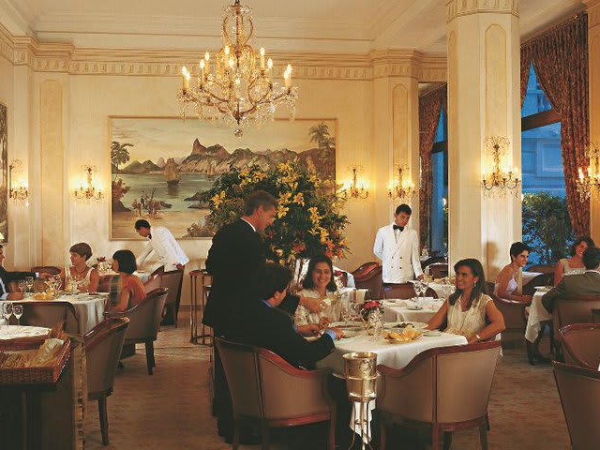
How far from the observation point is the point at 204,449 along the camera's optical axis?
5.48 meters

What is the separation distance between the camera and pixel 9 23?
1221 cm

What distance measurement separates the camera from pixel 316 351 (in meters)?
4.75

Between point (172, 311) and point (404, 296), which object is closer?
point (404, 296)

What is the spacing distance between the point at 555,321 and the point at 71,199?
355 inches

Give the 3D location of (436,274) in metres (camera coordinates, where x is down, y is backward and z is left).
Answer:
(0.88, -13.50, -2.44)

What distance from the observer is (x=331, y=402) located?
194 inches

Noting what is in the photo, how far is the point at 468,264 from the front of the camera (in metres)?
6.08

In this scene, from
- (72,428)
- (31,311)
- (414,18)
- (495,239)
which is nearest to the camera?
(72,428)

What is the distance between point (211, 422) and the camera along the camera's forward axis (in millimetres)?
6249

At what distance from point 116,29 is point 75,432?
10.6 metres

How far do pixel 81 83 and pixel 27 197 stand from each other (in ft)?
7.73

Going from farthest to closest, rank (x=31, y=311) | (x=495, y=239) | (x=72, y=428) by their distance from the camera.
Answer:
(x=495, y=239) → (x=31, y=311) → (x=72, y=428)

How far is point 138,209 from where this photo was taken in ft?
45.3

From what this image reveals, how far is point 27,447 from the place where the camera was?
14.3 feet

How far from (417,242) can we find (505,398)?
445 centimetres

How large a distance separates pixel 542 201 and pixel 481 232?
4.46 m

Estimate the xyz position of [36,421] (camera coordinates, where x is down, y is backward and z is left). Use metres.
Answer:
(1.13, -4.39, 1.52)

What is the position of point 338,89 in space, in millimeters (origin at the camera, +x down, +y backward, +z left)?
(-2572, -14366, -739)

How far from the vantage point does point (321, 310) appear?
20.0ft

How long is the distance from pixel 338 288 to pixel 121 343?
97.4 inches

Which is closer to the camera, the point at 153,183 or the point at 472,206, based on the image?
the point at 472,206

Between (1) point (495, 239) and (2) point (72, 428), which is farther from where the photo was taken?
(1) point (495, 239)
